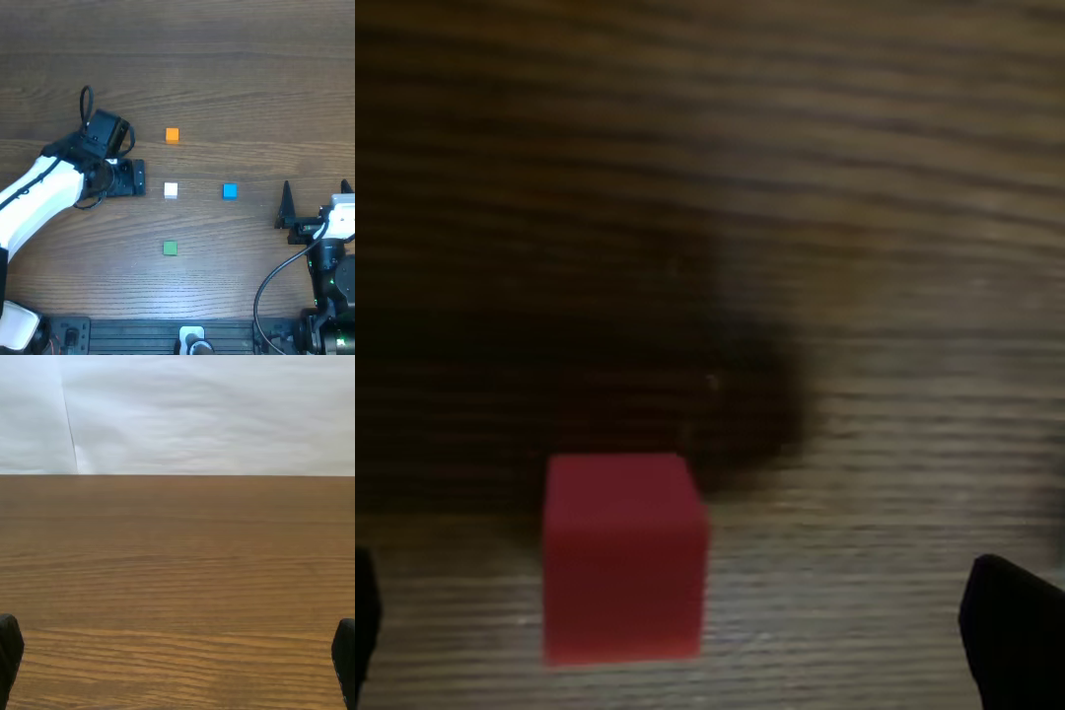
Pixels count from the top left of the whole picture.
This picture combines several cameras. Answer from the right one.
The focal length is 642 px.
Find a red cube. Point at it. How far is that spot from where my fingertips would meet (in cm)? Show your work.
Where the fingertips would meet: pixel (664, 593), depth ≈ 9.6 cm
Red cube: pixel (620, 553), depth ≈ 9.4 cm
Ahead = object depth - fingertip depth = 9.4 - 9.6 = -0.2 cm
Right of the fingertips ≈ -0.6 cm
Down from the fingertips ≈ -0.7 cm
Distance = sqrt(ahead^2 + right^2 + down^2) = sqrt((-0.2)^2 + (-0.6)^2 + (-0.7)^2) = 0.9 cm
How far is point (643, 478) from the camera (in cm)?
11.1
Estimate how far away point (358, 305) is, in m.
0.111
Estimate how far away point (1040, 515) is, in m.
0.139
